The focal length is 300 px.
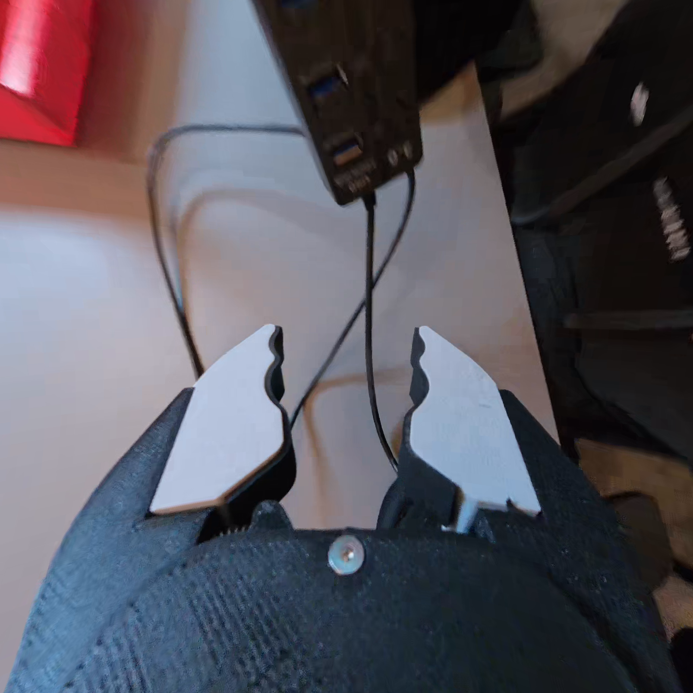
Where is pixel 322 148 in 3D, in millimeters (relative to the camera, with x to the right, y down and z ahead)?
(-10, -80, 123)

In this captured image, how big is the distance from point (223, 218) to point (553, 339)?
0.898ft

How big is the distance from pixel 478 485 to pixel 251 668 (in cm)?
5.0

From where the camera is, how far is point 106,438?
0.220 metres

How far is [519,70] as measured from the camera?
0.310 meters

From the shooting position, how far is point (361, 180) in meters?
0.136

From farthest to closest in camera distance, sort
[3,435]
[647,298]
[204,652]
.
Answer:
[3,435] → [647,298] → [204,652]

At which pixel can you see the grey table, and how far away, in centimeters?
(87,301), 22.3 centimeters

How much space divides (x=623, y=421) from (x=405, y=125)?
0.881 ft

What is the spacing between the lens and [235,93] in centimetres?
23.6

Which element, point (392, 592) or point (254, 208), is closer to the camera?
point (392, 592)

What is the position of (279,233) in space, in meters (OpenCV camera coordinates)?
(-0.052, -0.087, 0.233)

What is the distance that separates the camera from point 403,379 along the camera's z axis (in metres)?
0.234

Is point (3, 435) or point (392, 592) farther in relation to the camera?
point (3, 435)

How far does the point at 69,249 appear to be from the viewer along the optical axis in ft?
0.734

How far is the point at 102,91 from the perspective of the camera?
0.754 ft

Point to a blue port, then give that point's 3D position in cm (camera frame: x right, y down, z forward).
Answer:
(347, 148), at (0.0, -8.2, 12.5)

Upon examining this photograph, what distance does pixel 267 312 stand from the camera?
0.756 ft

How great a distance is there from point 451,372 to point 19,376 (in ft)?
0.970
